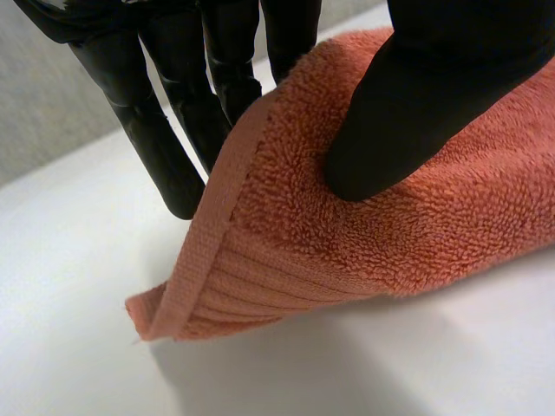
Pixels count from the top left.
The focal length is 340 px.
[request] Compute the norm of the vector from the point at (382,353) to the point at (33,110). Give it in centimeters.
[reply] approximately 57.9 centimetres
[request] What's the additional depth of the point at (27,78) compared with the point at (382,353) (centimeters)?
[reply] approximately 34.5 centimetres
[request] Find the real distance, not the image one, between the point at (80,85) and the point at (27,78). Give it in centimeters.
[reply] approximately 6.5 centimetres
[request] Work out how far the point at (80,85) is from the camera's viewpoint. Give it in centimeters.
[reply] approximately 51.3 centimetres
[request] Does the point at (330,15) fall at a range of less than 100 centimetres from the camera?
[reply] yes
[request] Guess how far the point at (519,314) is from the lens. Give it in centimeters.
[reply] approximately 13.3 centimetres
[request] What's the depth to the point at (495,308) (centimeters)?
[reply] approximately 13.6 centimetres
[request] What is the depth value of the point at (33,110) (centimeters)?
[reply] approximately 49.7 centimetres
